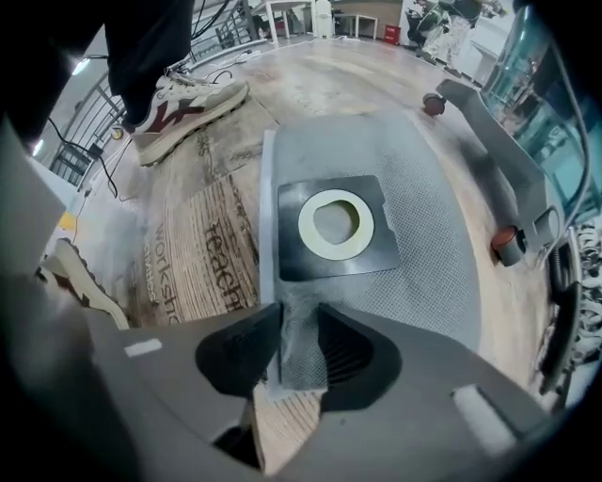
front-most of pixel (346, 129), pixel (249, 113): pixel (346, 129)
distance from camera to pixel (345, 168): 13cm
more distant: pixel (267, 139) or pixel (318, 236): pixel (267, 139)
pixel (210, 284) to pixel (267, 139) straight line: 20cm
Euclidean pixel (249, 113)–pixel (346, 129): 20cm
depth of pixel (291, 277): 12cm
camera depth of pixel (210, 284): 13cm
